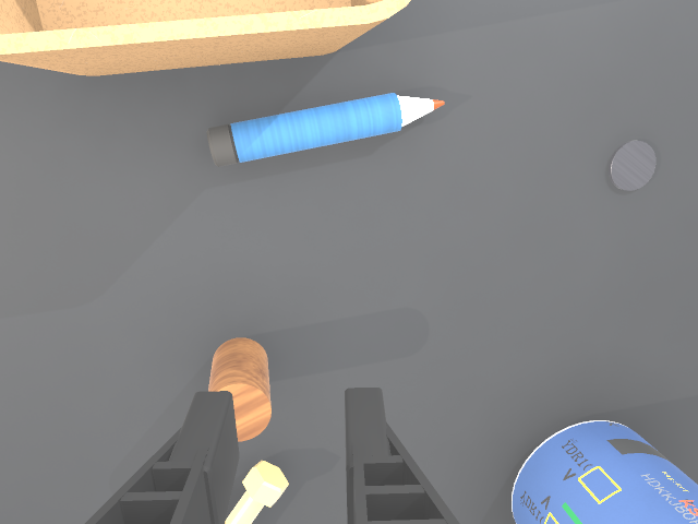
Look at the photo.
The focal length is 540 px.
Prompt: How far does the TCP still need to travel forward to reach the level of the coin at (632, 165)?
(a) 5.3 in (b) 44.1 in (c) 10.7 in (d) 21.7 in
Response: a

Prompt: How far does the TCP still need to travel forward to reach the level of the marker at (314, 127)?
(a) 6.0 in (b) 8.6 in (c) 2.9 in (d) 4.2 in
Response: d

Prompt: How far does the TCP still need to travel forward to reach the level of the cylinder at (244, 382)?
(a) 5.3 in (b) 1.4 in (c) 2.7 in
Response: c

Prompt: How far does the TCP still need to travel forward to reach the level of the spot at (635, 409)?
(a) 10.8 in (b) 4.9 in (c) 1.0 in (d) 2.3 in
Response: b

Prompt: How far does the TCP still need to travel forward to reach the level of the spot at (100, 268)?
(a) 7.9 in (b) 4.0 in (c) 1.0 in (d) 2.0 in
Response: b

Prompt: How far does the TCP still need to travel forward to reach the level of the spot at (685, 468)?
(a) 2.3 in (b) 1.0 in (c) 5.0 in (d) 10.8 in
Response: c

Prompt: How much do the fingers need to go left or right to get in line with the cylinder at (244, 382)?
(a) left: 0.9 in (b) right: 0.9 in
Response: a

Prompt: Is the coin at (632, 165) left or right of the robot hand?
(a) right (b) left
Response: a

